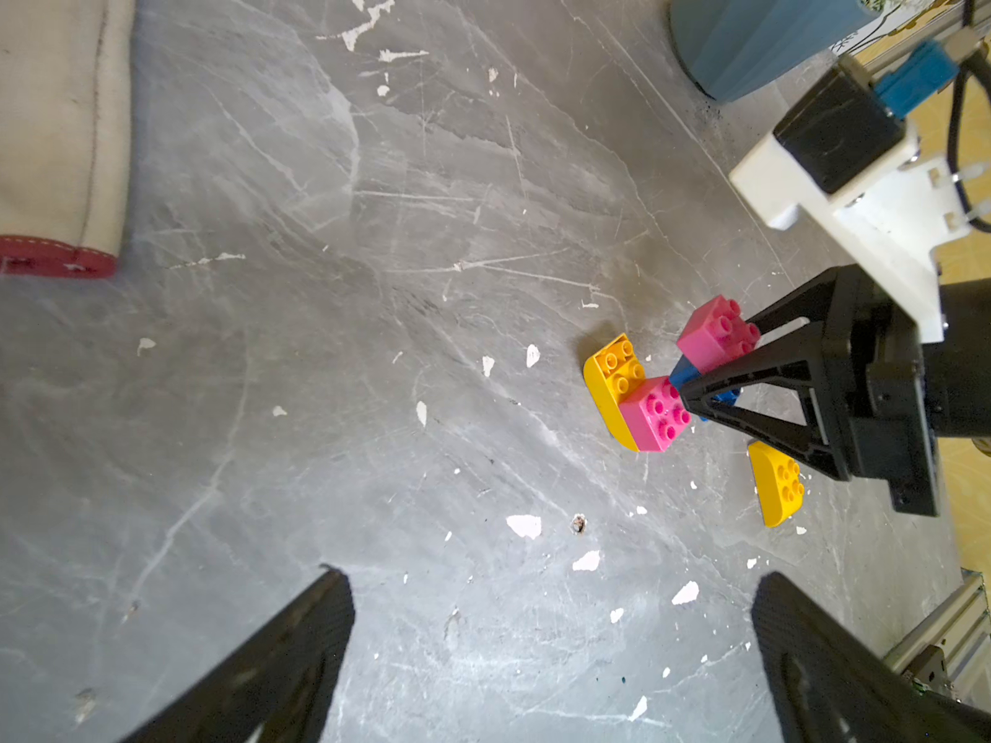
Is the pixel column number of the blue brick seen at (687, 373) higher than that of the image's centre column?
yes
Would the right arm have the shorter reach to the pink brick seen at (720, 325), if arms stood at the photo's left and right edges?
yes
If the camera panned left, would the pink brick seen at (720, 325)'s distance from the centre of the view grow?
yes
